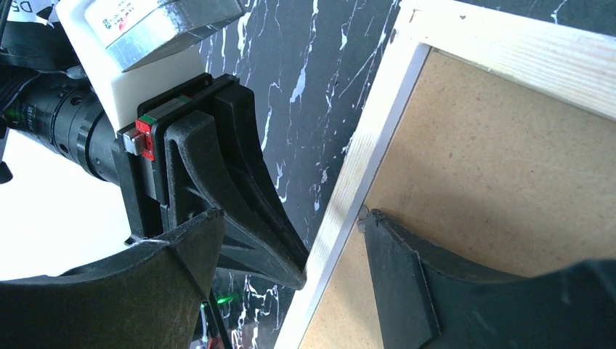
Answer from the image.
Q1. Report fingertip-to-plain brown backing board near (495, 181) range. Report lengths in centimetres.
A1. about 8.5 centimetres

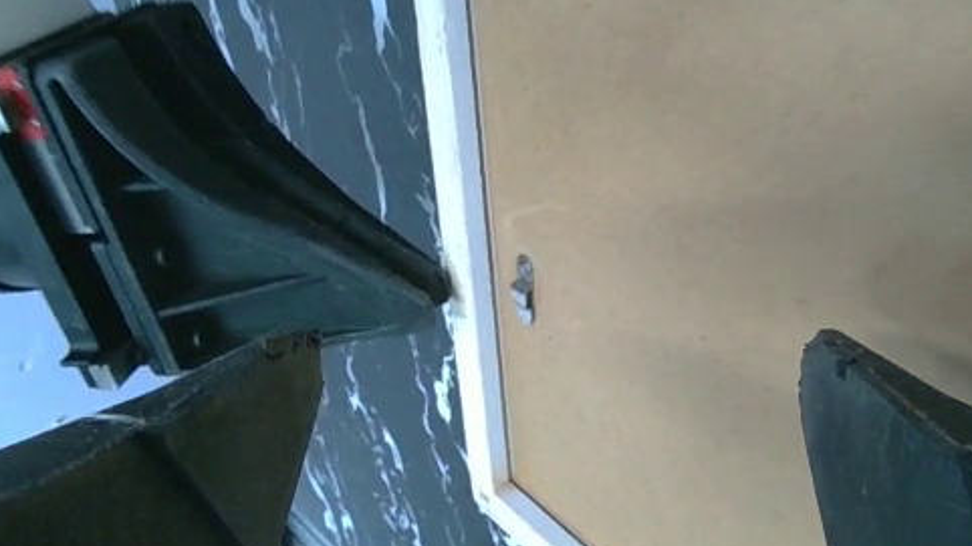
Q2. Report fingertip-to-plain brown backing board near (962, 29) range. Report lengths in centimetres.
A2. about 8.6 centimetres

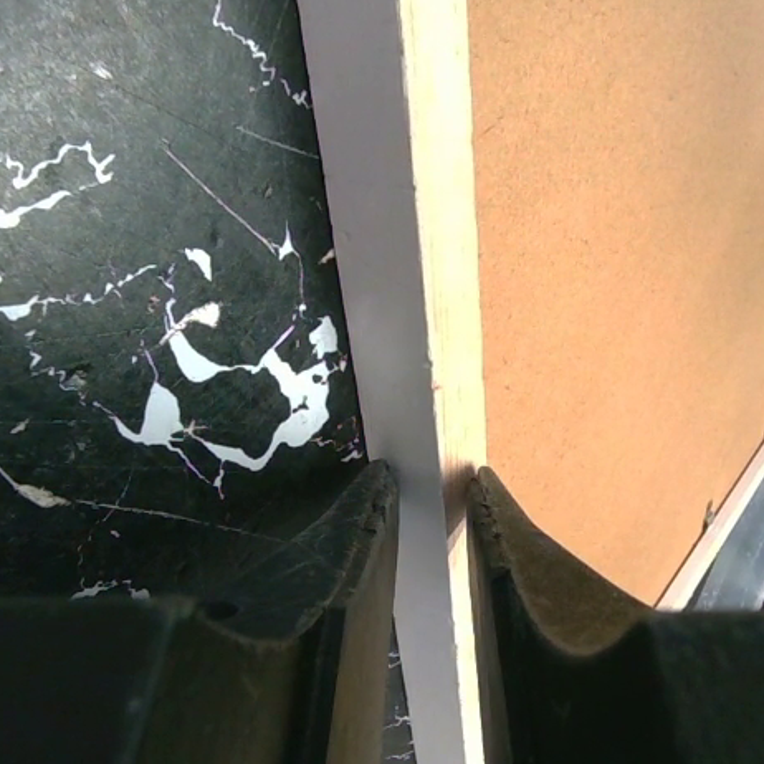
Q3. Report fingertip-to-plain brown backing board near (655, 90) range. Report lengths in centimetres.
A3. about 12.1 centimetres

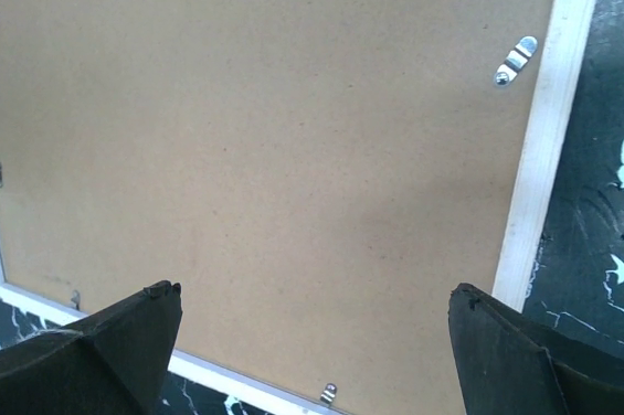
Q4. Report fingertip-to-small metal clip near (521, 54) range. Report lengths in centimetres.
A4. about 14.4 centimetres

